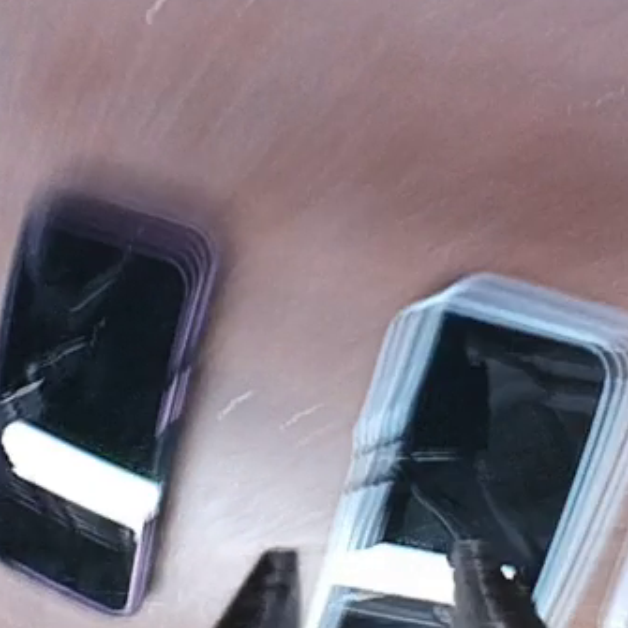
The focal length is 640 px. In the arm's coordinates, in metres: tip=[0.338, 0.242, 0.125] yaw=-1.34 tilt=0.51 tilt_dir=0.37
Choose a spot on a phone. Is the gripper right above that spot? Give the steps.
Phone: at (109, 284)
Going straight down, the gripper lands at: (402, 429)
Gap right in the image ≈ -0.105 m
Gap up in the image ≈ 0.049 m
Image right, in the arm's axes = (cos(yaw), sin(yaw)) = (cos(-1.34), sin(-1.34)) = (0.229, -0.973)
Image up, in the arm's axes = (-sin(yaw), cos(yaw)) = (0.973, 0.229)
Move = gap right × image right + gap up × image up = -0.105 × (0.229, -0.973) + 0.049 × (0.973, 0.229) = (0.024, 0.113) m
Goal = tip + move = (0.338, 0.242) + (0.024, 0.113) = (0.362, 0.355) m
Distance to move = √(0.024² + 0.113²) = 0.116 m
Lined up (within 0.02 m)? 0.116 ≥ 0.02, so no
